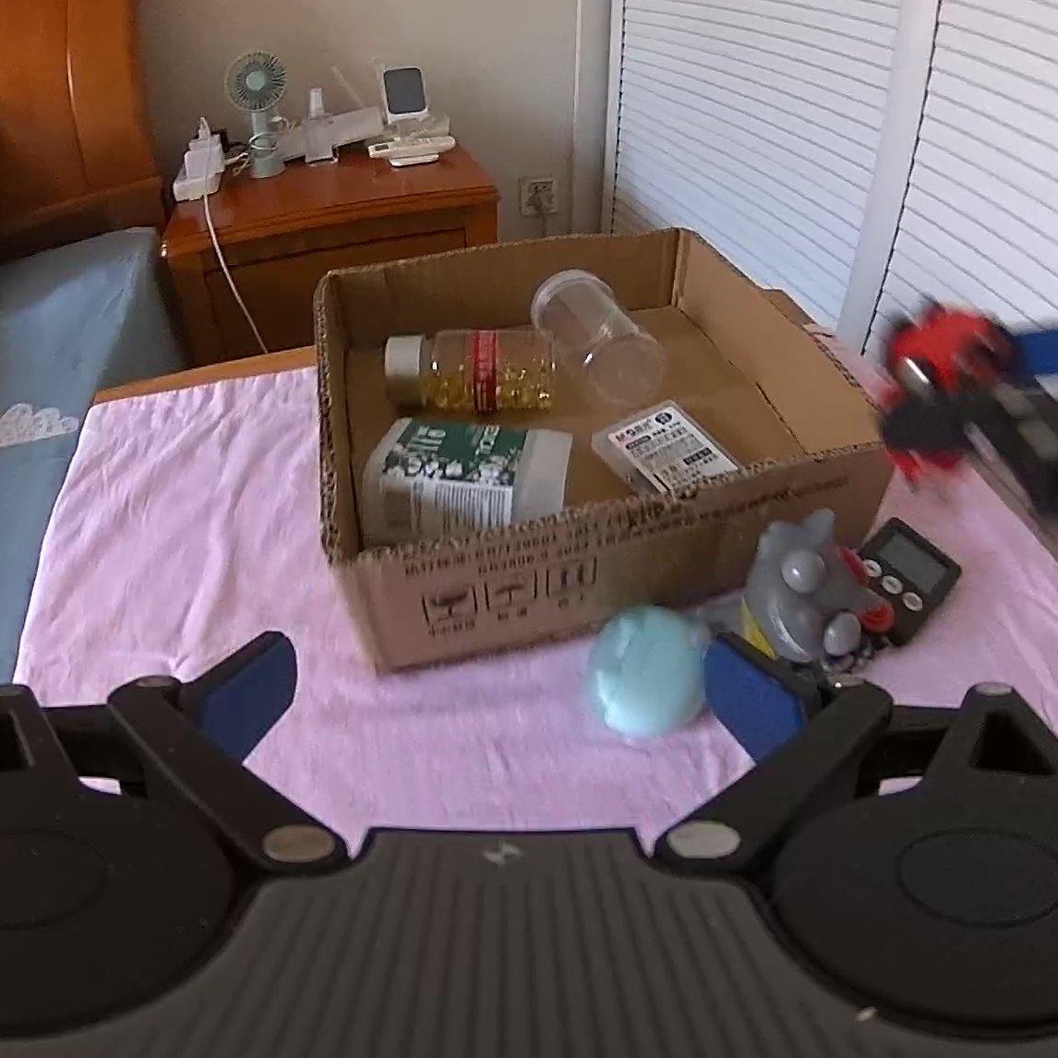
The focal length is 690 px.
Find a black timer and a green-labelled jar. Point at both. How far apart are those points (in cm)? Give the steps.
Black timer: at (911, 579), depth ≈ 30.1 cm
Green-labelled jar: at (463, 477), depth ≈ 27.6 cm
Difference in the image plane ≈ 22.8 cm
Depth difference = 30.1 − 27.6 = 2.5 cm
Total distance = √(difference in the image plane² + depth difference²) = √(22.8² + 2.5²) = 22.9 cm
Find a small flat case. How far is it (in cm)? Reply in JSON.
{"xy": [667, 450], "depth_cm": 34.1}
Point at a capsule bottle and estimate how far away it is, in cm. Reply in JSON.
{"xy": [482, 371], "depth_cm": 36.0}
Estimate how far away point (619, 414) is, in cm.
38.0
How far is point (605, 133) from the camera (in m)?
1.260
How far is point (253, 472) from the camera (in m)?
0.379
